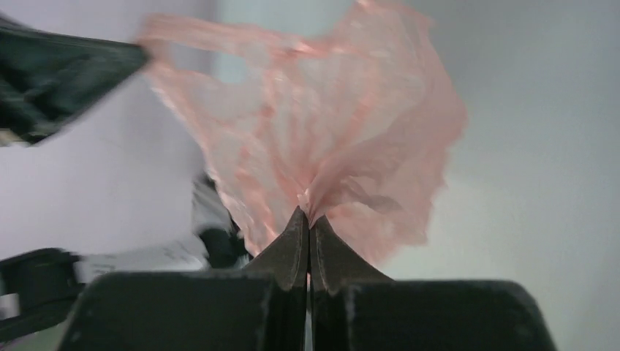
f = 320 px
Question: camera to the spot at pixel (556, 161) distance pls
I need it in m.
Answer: 0.339 metres

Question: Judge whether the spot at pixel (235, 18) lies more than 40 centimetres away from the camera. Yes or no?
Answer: Yes

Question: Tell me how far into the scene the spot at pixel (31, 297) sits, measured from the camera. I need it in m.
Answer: 0.392 metres

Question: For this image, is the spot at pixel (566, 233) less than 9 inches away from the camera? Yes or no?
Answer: No

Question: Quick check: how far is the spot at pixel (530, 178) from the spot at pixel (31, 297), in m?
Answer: 0.621 metres

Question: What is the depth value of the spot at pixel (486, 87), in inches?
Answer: 15.1 inches

